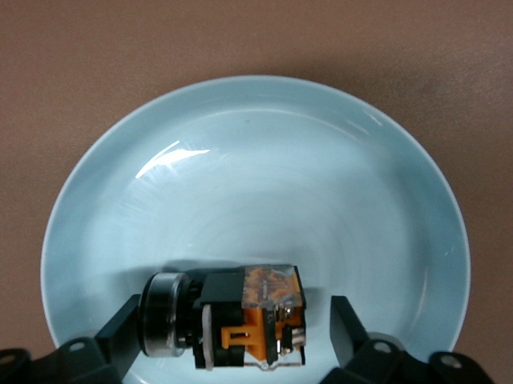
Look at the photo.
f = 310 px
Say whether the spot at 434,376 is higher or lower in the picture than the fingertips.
lower
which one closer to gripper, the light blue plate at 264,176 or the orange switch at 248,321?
orange switch
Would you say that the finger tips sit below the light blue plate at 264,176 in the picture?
yes
